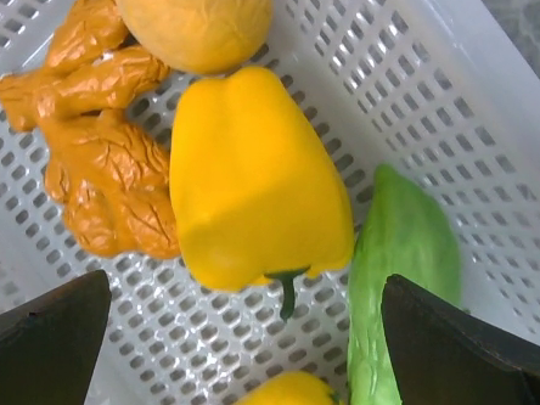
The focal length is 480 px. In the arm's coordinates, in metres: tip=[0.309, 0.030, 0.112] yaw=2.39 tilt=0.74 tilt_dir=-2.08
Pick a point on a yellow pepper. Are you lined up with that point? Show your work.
Yellow pepper: pixel (258, 192)
Where the gripper would land if lowered vertically: (262, 263)
Gap right in the picture ≈ -0.002 m
Gap up in the picture ≈ 0.027 m
Picture right, in the arm's axes = (cos(yaw), sin(yaw)) = (cos(2.39), sin(2.39)) = (-0.731, 0.683)
Picture up, in the arm's axes = (-sin(yaw), cos(yaw)) = (-0.683, -0.731)
Move = gap right × picture right + gap up × picture up = -0.002 × (-0.731, 0.683) + 0.027 × (-0.683, -0.731) = (-0.017, -0.021) m
Goal = tip + move = (0.309, 0.030) + (-0.017, -0.021) = (0.292, 0.009) m
Distance to move = √((-0.017)² + (-0.021)²) = 0.027 m
Lined up (within 0.02 m)? 0.027 ≥ 0.02, so no
